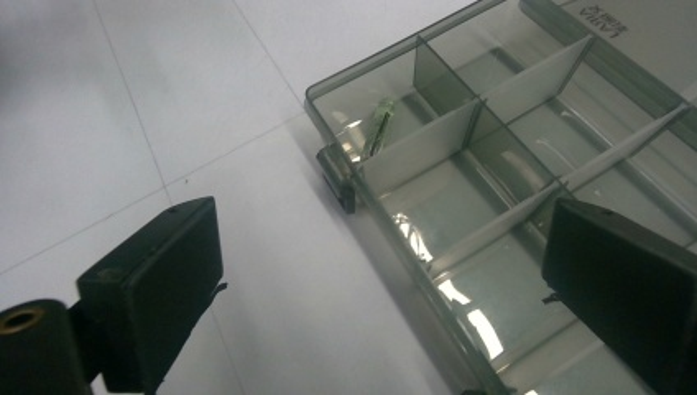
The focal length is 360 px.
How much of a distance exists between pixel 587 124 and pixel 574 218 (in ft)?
0.464

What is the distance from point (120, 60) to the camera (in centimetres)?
25.0

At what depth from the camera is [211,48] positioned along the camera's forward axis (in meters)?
0.245

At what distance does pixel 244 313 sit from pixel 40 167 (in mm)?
167

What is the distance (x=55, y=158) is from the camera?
22.1cm

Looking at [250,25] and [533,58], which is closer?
[533,58]

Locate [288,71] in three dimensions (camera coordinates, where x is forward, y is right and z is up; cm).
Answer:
(22.9, -3.8, 8.0)

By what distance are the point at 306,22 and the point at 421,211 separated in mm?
158

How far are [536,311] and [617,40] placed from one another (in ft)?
0.555

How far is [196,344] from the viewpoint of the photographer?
6.56 inches

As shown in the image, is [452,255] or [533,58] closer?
[452,255]

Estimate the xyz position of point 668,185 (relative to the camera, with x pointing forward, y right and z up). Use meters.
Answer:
(0.171, 0.155, 0.006)

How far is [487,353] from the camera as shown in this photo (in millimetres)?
152

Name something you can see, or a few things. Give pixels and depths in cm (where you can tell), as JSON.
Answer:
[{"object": "clear compartment box", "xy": [493, 165]}, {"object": "organizer box lid", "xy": [628, 25], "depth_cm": 21.3}]

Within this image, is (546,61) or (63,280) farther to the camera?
(63,280)

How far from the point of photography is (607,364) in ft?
0.475

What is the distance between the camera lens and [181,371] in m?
0.163

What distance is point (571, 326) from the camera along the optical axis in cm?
15.2
